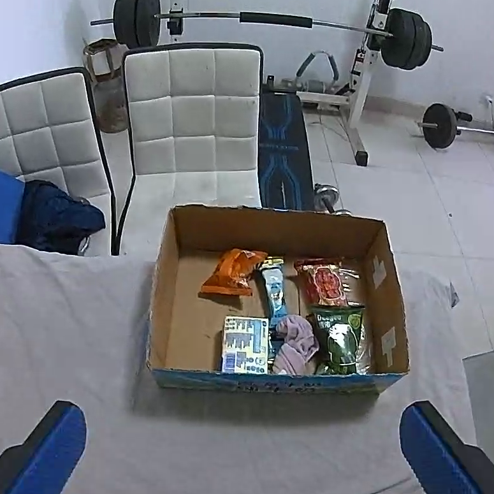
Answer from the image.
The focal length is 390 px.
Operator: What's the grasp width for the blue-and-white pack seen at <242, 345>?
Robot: Somewhere near 6.6 cm.
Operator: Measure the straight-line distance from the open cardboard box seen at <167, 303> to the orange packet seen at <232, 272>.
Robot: 10.6 cm
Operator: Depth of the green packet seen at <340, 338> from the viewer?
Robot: That's 52.7 cm.
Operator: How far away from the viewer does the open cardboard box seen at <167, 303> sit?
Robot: Close to 55.6 cm.
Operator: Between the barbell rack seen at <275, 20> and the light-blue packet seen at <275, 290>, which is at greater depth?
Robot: That would be the barbell rack.
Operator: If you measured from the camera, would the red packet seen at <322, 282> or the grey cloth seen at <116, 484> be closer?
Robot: The closer one is the grey cloth.
